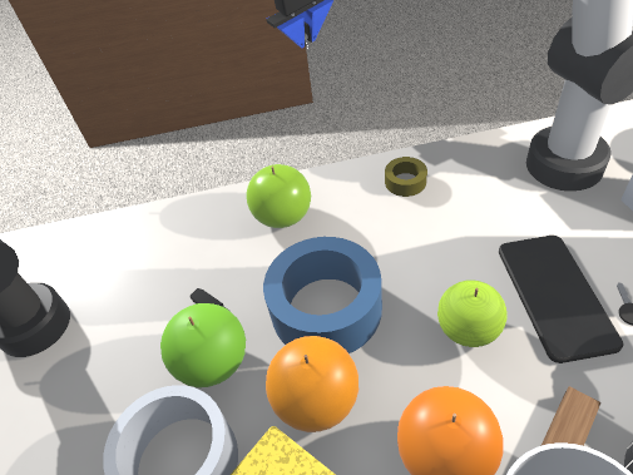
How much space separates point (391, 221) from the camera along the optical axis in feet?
1.975

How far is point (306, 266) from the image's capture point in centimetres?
53.4

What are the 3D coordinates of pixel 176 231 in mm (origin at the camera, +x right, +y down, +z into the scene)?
(-167, -7, 628)

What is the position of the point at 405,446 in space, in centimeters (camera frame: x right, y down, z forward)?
(6.5, 15.4, 38.3)

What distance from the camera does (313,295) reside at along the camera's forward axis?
0.545 meters

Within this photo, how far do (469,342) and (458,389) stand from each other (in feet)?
0.233

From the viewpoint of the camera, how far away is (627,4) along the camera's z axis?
1.472 feet

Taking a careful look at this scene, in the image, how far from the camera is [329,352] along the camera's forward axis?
16.63 inches

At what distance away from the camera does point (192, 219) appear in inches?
25.12

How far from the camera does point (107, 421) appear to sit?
47.7cm

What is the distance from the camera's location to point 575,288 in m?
0.506

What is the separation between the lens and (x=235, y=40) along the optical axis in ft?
5.669

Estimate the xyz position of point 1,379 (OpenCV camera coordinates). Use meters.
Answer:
(-0.308, 0.139, 0.519)
